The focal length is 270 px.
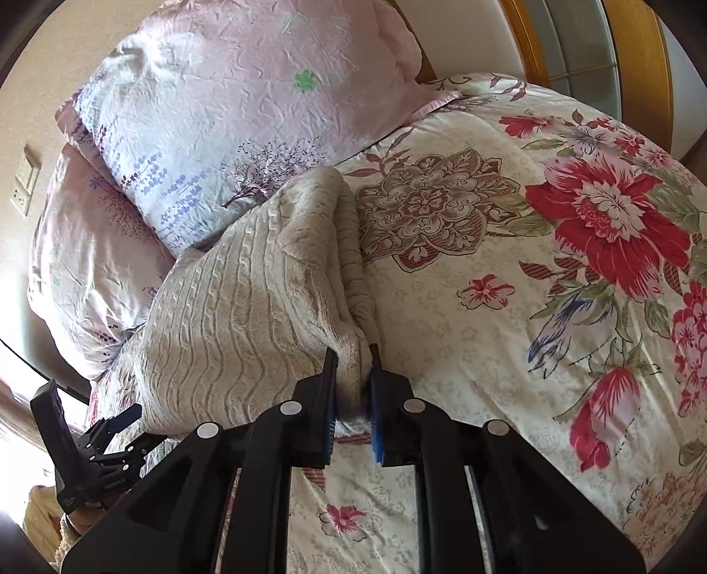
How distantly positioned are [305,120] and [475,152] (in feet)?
0.547

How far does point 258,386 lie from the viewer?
0.424 ft

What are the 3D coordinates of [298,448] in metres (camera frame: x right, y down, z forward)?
(-0.015, 0.046, 0.066)

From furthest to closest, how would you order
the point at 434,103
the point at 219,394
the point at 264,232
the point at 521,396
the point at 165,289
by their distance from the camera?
the point at 434,103 → the point at 165,289 → the point at 264,232 → the point at 219,394 → the point at 521,396

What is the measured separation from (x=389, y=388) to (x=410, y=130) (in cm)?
28.6

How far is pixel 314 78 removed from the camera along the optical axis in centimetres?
20.4

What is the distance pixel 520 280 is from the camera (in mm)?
123

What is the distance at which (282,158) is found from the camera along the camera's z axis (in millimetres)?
267

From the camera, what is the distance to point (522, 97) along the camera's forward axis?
22.1cm

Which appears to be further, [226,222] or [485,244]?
[226,222]

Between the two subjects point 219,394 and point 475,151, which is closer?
point 219,394

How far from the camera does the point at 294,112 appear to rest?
225 millimetres

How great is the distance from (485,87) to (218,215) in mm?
398

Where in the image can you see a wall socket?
(24, 181)

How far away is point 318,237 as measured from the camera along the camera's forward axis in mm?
149

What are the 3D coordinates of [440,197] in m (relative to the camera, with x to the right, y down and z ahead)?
(0.065, -0.066, 0.188)

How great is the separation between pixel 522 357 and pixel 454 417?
0.132 feet

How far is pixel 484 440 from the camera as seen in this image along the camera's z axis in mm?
60

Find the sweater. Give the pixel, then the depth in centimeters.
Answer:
[248,309], 15.3 centimeters
